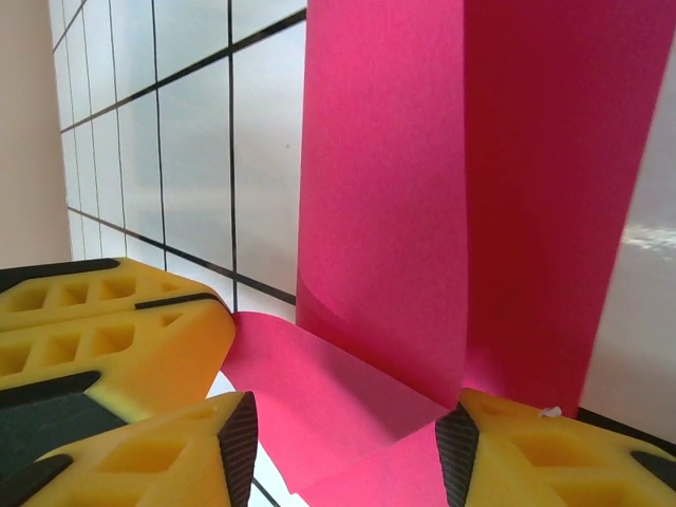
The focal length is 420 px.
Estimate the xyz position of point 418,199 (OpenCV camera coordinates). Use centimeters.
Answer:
(2.0, -1.4, 10.2)

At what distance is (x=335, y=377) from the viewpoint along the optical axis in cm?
12.4

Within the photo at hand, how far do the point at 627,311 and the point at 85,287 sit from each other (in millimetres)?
138

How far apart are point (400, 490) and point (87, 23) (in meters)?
0.452

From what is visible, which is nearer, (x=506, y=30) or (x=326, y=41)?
(x=506, y=30)

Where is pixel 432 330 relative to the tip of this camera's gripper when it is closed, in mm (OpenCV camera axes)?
(21, -17, 10)

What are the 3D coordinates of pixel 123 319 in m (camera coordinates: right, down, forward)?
(-0.058, 0.017, 0.113)

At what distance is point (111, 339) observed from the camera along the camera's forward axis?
112 millimetres

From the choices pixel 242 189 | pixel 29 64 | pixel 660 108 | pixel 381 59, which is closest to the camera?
pixel 660 108

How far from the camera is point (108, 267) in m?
0.129

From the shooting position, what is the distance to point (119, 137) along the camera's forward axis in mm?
330

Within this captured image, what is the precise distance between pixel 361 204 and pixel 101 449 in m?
0.082

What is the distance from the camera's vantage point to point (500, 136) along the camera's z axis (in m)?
0.089

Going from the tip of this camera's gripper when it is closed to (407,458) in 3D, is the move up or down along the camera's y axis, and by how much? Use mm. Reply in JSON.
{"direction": "down", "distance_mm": 23}

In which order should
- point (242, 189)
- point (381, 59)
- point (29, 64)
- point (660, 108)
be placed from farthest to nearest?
point (29, 64)
point (242, 189)
point (381, 59)
point (660, 108)

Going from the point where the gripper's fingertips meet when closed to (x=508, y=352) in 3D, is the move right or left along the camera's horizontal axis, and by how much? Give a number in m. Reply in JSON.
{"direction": "right", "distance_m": 0.036}

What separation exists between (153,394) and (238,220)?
3.86 inches

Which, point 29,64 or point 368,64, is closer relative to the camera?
point 368,64

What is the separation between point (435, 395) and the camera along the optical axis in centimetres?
10.1

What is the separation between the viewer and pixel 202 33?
197 millimetres

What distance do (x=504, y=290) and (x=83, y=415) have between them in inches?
3.95

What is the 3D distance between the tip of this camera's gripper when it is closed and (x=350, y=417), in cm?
3.0

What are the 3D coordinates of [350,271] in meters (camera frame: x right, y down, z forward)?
(0.004, 0.004, 0.126)

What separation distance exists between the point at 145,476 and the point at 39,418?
5.2 cm

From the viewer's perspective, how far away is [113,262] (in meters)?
0.132

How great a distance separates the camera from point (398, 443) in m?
0.121

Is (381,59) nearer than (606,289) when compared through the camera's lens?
No
